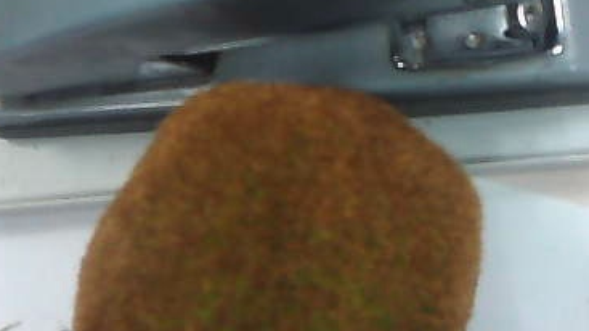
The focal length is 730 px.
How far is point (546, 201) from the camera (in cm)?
12.9
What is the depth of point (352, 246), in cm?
8.6
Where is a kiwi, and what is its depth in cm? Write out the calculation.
Location: (278, 267)
Endpoints: (82, 265), (477, 265)
Apparent span = 477 - 82 = 395 px
Real span ≈ 4.9 cm
Distance from the camera = focal length * real span / apparent span = 730 * 4.9 / 395 = 9.1 cm
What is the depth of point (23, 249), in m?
0.151
